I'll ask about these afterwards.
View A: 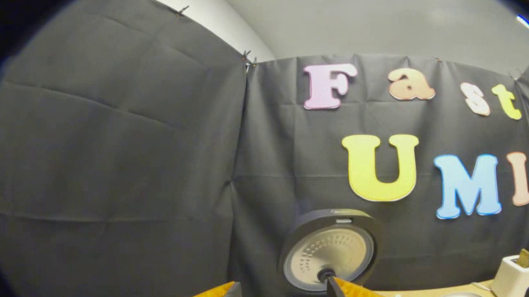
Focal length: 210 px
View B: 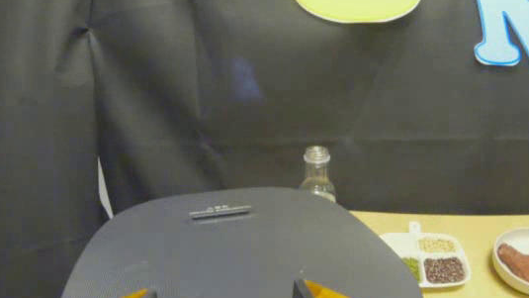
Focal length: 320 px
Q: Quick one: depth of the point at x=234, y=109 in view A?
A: 117.6 cm
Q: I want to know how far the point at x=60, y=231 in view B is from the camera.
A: 67.0 cm
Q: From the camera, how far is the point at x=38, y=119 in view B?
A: 62.5 cm
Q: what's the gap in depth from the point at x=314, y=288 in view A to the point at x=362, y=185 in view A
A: 40.5 cm
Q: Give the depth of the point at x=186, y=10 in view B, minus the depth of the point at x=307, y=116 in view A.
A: -36.5 cm
